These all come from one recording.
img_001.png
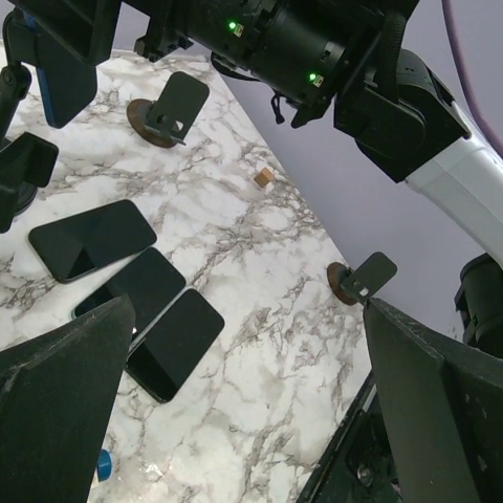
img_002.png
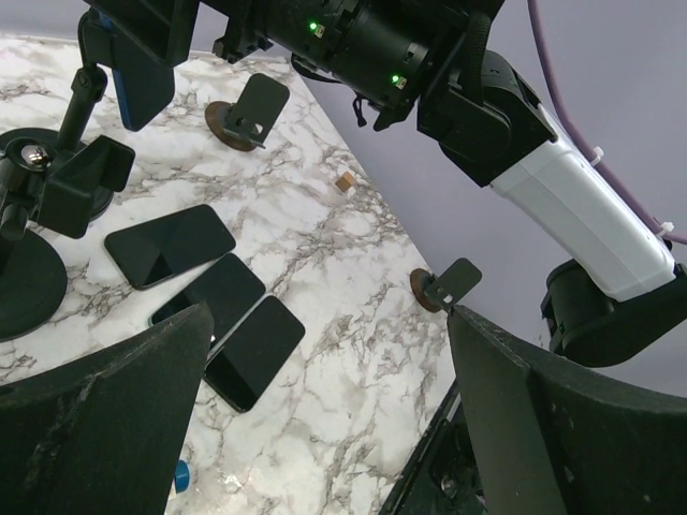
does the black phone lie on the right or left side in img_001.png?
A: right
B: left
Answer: B
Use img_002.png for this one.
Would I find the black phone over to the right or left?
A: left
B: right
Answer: A
